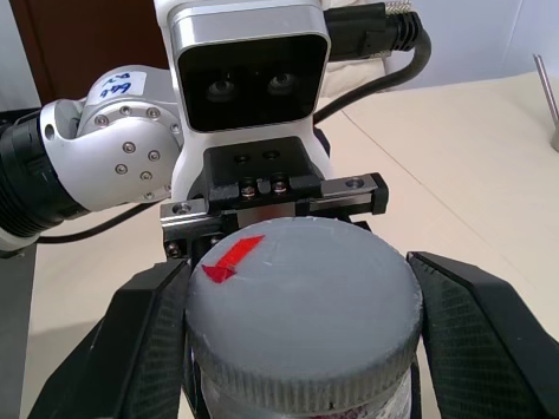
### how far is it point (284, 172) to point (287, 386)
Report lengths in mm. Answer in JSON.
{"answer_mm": 83}

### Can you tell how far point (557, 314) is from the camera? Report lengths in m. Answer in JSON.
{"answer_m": 0.354}

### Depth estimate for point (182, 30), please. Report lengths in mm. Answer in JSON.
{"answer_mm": 116}

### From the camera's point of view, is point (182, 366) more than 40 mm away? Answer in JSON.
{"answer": true}

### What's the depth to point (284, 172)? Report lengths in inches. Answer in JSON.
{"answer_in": 5.9}

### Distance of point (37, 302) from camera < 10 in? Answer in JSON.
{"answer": false}

